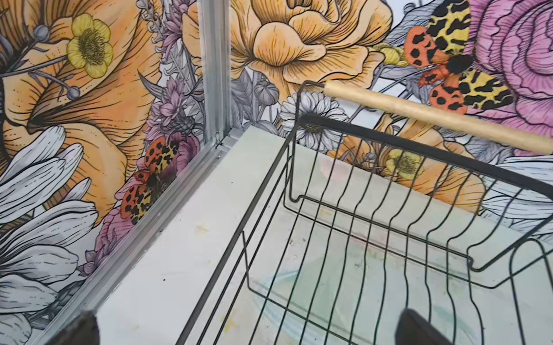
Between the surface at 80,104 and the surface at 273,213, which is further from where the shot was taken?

surface at 273,213

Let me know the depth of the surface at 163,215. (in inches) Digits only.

19.2

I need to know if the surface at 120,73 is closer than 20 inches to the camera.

Yes

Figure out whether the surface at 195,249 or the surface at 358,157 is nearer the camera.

surface at 195,249

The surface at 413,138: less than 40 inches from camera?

Yes

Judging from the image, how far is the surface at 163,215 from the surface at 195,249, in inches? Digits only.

3.6

